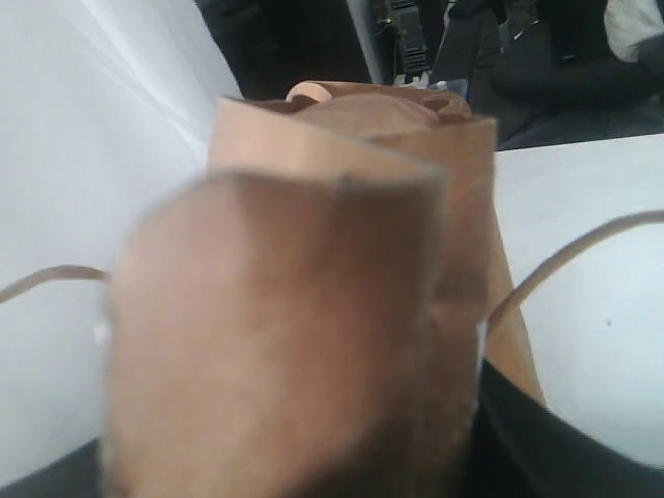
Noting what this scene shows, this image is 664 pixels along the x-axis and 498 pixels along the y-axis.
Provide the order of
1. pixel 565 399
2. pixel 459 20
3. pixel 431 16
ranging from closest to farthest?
1. pixel 565 399
2. pixel 459 20
3. pixel 431 16

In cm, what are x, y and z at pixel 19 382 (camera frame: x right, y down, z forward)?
(-32.6, 16.4, 54.0)

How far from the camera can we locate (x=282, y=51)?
8.463 ft

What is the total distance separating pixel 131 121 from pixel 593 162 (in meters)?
0.58

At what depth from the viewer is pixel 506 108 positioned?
216.3cm

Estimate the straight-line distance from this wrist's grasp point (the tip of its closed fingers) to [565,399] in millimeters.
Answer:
391

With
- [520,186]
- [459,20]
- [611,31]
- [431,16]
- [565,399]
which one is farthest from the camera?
[431,16]

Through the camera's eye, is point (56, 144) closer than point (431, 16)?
Yes

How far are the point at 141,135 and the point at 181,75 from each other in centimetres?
11.3

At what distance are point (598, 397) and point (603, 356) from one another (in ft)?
0.13

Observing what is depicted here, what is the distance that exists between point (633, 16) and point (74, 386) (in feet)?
5.15

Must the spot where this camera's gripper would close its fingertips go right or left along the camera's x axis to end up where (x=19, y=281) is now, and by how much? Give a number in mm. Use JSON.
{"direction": "left", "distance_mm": 325}

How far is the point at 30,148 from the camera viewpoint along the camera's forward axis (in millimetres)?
543

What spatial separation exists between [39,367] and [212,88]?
45.5 cm

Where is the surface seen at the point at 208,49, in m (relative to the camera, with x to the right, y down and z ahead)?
(-0.189, -0.272, 0.792)

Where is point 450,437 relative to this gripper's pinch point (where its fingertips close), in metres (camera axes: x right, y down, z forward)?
(0.016, -0.001, -0.045)

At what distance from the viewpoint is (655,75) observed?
1.42 metres

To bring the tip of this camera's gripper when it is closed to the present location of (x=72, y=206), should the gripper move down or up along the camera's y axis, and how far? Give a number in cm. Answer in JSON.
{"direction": "up", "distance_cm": 5.3}

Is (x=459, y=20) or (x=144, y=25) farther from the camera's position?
(x=459, y=20)

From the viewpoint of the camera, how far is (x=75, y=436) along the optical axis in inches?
23.18

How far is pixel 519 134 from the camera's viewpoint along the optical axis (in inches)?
78.23

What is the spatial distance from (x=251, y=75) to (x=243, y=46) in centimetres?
15.5

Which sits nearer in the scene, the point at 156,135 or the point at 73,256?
the point at 73,256

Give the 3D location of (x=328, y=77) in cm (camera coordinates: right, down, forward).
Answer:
(-1.2, -75.3, 259.2)

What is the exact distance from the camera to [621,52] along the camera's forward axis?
145.3cm

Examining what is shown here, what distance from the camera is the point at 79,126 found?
1.950 ft

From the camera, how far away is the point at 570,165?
0.65 metres
